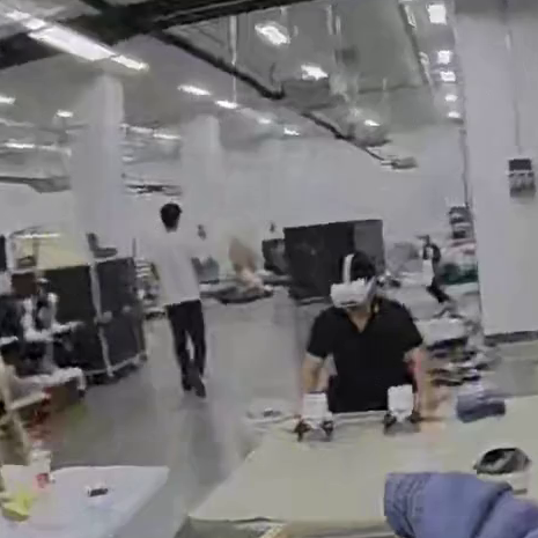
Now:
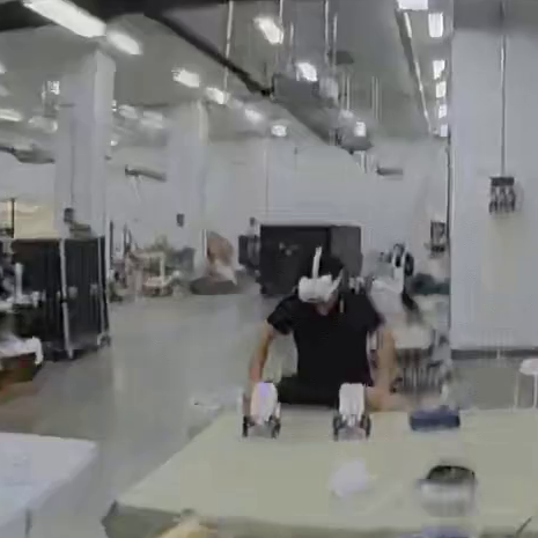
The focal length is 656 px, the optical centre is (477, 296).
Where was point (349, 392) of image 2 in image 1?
[397, 394]
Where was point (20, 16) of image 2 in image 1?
[25, 48]
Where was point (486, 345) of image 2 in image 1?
[519, 328]
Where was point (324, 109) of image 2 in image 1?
[335, 107]
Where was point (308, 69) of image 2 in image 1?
[315, 70]
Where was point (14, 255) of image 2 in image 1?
[47, 285]
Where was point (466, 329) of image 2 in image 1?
[498, 314]
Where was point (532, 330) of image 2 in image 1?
out of view
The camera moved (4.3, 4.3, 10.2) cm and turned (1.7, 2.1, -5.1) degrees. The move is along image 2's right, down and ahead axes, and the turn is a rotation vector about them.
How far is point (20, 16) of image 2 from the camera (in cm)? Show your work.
Match in image 1: (25, 48)
Lens distortion: too large to triangulate
Estimated depth ≈ 539.1 cm
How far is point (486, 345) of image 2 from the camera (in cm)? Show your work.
Match in image 1: (519, 328)
Lens distortion: small
Corrected for the turn = (519, 328) rotated by (-1.7, -2.1, 5.1) degrees = (491, 350)
Shift in x = 491 − 486 = 5 px, too small to triangulate
Estimated depth ≈ 662.7 cm
